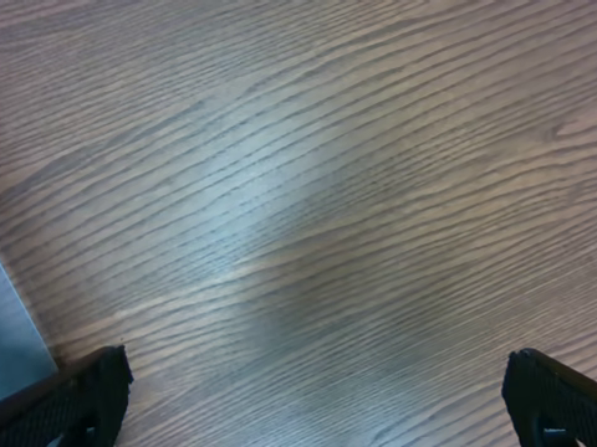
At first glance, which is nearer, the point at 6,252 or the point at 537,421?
the point at 537,421

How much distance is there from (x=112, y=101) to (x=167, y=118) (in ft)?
0.133

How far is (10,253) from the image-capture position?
11.74 inches

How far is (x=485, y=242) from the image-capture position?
311 millimetres

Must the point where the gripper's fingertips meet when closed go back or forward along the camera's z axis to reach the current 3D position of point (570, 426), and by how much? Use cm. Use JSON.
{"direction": "back", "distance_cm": 2.5}

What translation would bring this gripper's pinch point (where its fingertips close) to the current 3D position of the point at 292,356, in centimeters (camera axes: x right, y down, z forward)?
(-0.8, 6.8, 21.4)

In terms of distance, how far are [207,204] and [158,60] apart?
0.110 metres

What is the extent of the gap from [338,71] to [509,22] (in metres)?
0.141

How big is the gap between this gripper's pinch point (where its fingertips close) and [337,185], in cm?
22.1

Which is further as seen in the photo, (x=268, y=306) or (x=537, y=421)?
(x=268, y=306)

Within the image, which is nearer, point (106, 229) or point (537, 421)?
point (537, 421)

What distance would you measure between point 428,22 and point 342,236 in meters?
0.177

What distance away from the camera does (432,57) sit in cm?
30.4

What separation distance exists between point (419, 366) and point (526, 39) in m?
0.272

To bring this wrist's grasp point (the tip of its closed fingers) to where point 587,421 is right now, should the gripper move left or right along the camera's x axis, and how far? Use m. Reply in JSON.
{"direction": "right", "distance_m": 0.044}

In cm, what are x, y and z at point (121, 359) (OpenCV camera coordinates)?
(-4.0, 3.1, 9.4)

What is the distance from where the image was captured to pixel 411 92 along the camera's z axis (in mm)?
305

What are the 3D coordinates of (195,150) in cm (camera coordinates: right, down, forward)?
(-7.5, -5.4, 30.0)

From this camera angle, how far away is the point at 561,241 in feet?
1.030

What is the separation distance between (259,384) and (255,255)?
99 millimetres

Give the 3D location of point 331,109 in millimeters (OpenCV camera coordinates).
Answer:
(25, -86, 303)

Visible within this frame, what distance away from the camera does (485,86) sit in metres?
0.307

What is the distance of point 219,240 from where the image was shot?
0.304 meters

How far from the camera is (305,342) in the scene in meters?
0.309

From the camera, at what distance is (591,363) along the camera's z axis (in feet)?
1.046
